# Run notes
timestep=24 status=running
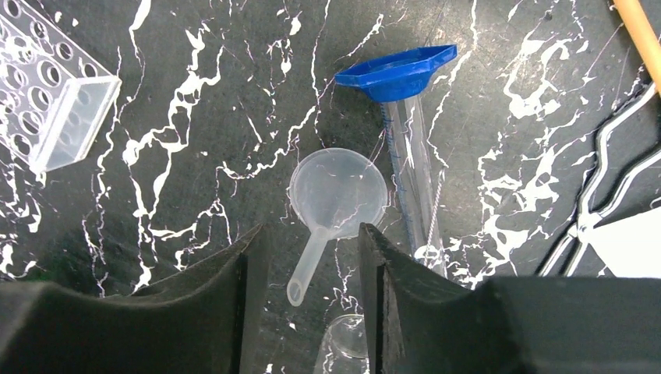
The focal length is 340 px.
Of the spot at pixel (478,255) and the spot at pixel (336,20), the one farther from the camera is the spot at pixel (478,255).
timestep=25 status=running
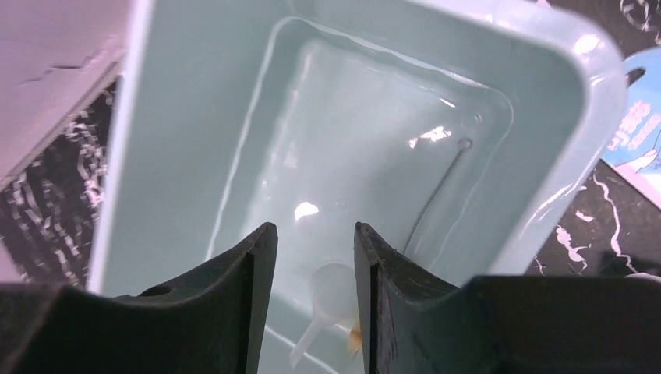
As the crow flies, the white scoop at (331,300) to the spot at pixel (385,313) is 26cm.
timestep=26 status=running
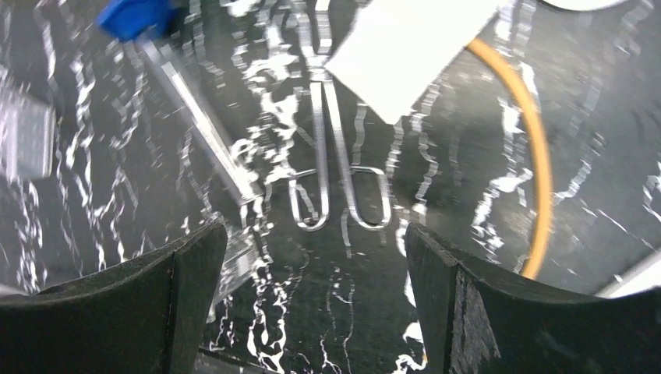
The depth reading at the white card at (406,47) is 21cm.
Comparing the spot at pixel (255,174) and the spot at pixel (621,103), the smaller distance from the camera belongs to the spot at pixel (621,103).
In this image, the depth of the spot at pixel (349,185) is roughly 25cm.
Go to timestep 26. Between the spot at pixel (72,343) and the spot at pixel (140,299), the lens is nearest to the spot at pixel (72,343).
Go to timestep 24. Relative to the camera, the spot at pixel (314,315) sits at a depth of 26cm.
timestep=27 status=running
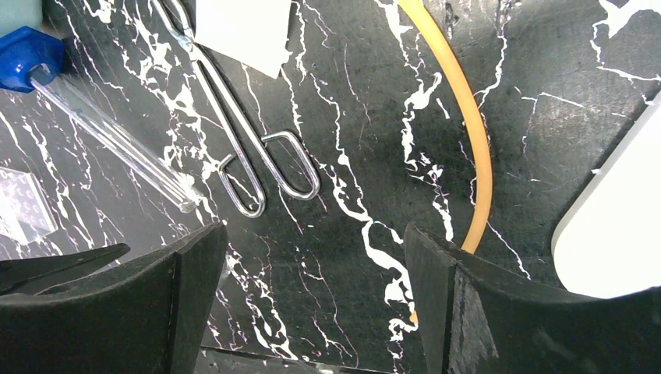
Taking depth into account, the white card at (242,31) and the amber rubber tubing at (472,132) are 14cm apart.
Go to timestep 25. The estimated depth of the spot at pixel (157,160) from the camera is 22cm.
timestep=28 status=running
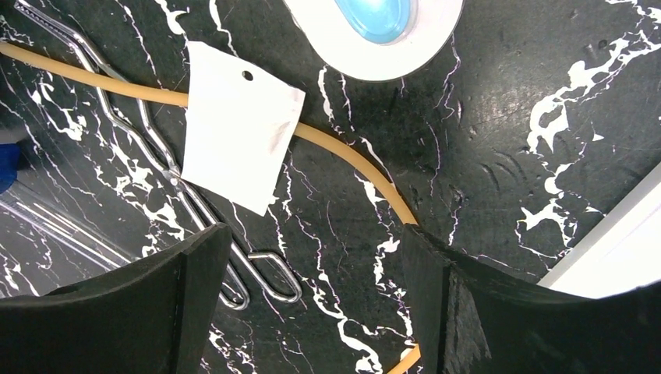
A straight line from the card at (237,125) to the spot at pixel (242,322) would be 18cm long.
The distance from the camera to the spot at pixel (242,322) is 29cm.
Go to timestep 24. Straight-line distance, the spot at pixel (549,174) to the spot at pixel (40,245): 40cm.
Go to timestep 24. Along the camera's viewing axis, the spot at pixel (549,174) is 19cm out.
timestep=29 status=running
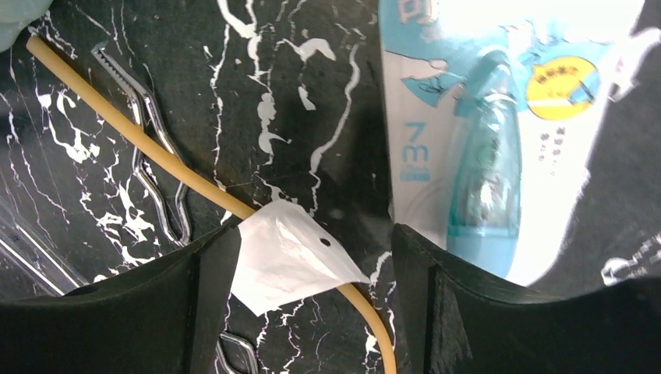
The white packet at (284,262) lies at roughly 18cm from the camera.
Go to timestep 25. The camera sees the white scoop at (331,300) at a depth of 32cm.
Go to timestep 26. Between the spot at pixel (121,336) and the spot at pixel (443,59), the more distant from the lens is the spot at pixel (443,59).
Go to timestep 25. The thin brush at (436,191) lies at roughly 27cm from the camera.
